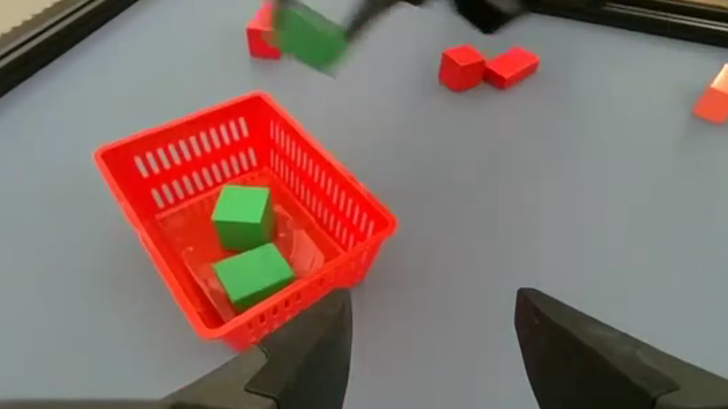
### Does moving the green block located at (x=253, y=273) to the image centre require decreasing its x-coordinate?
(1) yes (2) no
(2) no

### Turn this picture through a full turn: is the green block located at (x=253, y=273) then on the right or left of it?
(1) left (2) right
(1) left

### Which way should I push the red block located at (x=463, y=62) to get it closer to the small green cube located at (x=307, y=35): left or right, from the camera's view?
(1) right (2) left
(2) left

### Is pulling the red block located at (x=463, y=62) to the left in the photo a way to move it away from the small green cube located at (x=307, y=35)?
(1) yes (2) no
(2) no

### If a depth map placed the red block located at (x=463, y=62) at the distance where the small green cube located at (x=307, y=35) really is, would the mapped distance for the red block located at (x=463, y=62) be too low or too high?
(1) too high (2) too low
(2) too low

